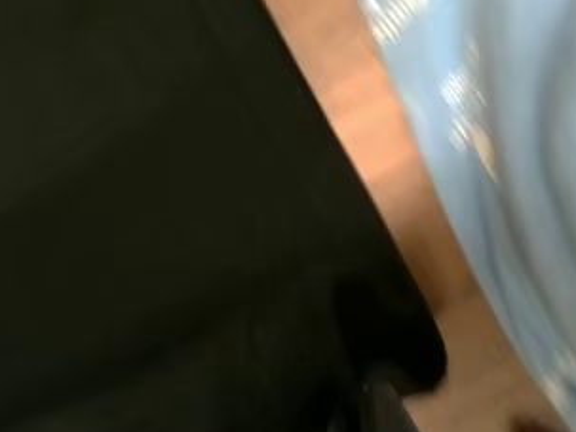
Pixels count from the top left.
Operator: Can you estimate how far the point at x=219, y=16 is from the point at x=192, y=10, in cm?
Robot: approx 0.9 cm
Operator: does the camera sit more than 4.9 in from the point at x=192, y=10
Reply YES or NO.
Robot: YES
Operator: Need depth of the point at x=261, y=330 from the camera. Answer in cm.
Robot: That's 21.1 cm.
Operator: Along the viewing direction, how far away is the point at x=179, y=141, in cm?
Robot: Depth: 21.2 cm.
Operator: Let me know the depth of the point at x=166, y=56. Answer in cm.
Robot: The point at x=166, y=56 sits about 21.1 cm away.
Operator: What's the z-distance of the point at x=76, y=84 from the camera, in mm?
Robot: Roughly 219 mm from the viewpoint.
